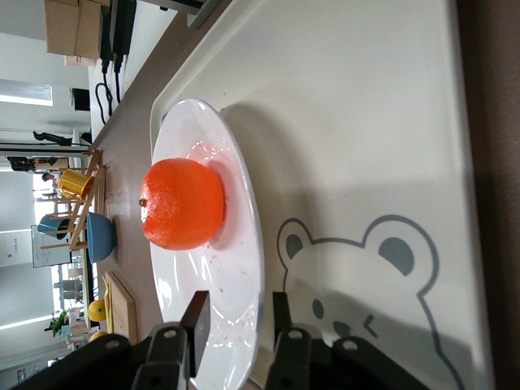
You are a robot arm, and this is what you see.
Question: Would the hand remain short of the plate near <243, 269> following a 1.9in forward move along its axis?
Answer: yes

